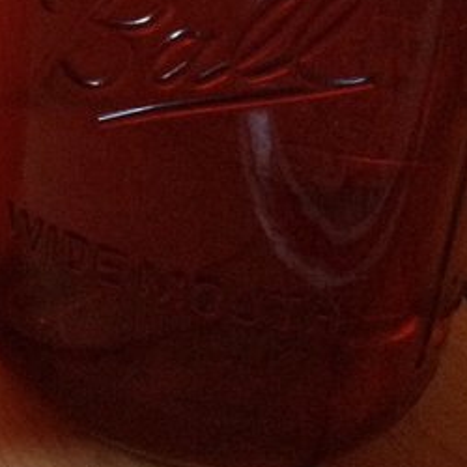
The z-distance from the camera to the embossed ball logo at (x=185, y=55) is sixteen inches.
